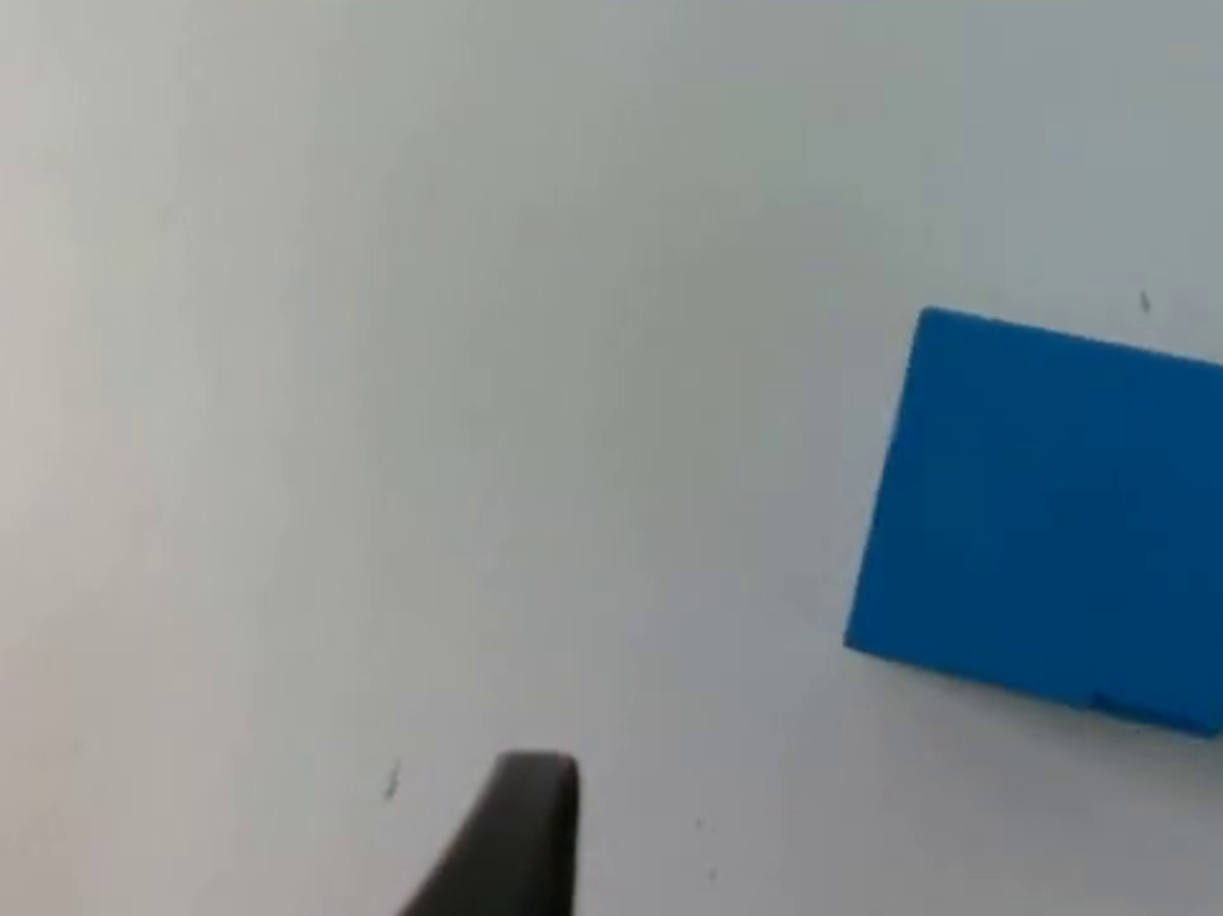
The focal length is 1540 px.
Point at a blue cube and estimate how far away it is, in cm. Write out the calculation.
Pixel: (1077, 496)
Edge pixels: (1032, 693), (1110, 344)
Size in the image = √((1110 − 1032)² + (693 − 344)²) = 358 px
Real size ≈ 5.1 cm
Depth = focal length × real size / size in the image = 1540 × 5.1 / 358 = 21.9 cm
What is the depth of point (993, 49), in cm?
28.4
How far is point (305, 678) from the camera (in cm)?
28.2
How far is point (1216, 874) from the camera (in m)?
0.252
